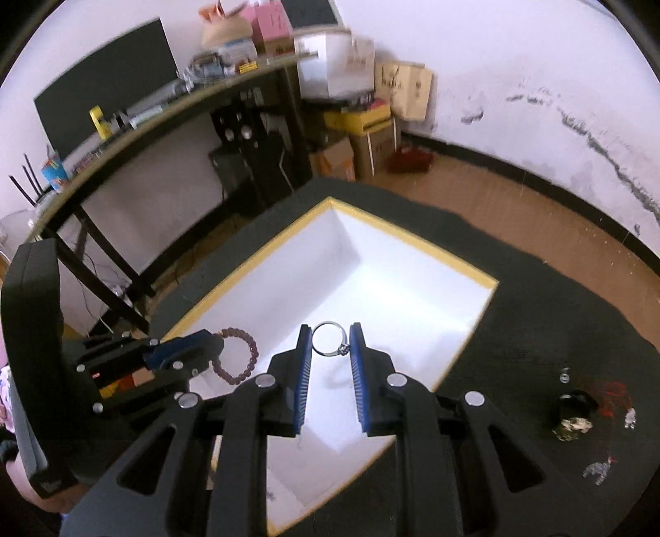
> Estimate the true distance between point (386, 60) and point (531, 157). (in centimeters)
103.1 centimeters
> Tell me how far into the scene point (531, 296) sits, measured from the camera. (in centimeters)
30.2 centimeters
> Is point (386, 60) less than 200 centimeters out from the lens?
yes
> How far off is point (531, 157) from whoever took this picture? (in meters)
0.969 meters
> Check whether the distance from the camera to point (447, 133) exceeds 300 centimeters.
no
